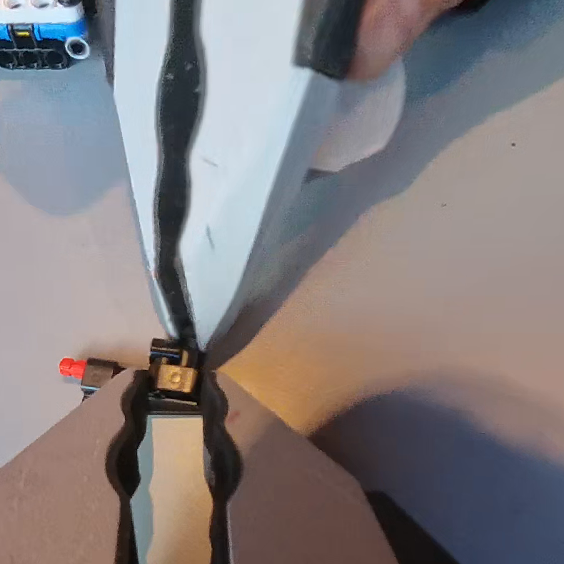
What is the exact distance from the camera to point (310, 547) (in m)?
0.079

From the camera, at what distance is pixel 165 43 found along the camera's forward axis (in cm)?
14.4

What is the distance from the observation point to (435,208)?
18.7 cm

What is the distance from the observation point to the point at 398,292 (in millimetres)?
173

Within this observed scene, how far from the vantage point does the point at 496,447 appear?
0.154 meters

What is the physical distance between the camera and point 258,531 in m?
0.081

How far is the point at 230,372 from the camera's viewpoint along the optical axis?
15.6cm

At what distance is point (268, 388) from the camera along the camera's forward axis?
0.155 metres

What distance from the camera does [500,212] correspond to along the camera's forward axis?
188mm

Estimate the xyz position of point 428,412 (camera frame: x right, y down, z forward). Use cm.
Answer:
(3.8, 3.6, 15.6)

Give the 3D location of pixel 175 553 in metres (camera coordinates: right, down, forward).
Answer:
(-0.026, 0.068, 0.130)
